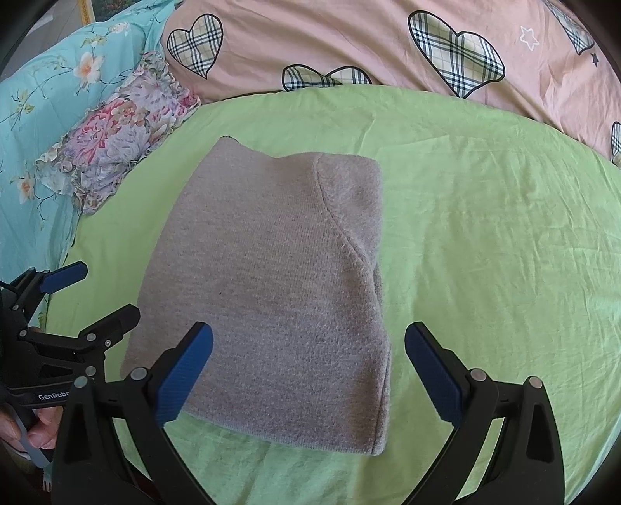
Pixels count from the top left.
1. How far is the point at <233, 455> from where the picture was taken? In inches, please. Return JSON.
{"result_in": 5.3}
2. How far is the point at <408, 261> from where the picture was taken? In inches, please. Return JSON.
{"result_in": 8.8}
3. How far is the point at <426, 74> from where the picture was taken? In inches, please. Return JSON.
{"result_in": 12.8}
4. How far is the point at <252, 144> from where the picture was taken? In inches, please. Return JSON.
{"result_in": 14.3}
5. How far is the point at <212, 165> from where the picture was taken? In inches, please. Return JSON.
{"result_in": 10.2}
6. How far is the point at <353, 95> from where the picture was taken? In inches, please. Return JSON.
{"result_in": 15.1}
